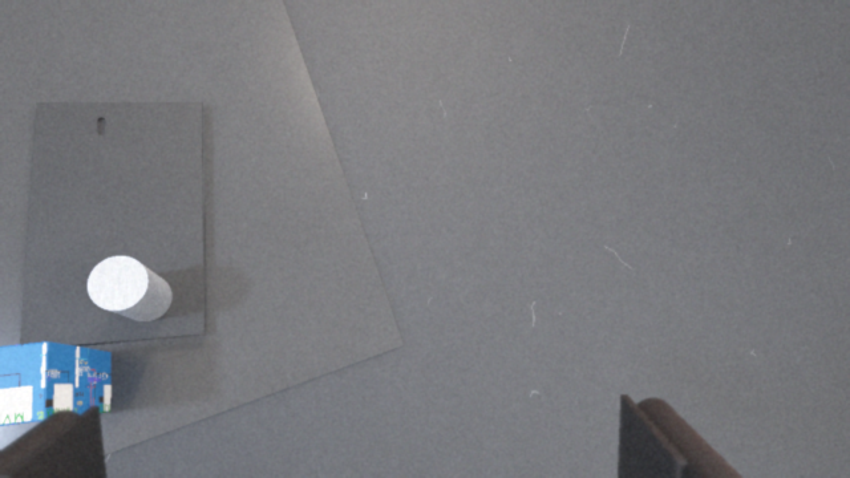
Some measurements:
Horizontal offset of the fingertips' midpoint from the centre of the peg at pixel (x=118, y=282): 138mm
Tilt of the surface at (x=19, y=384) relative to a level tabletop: 0°
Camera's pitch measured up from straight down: 18°
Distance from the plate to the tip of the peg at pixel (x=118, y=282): 56mm
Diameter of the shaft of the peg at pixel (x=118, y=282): 31mm
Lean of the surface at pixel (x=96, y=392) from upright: 0°
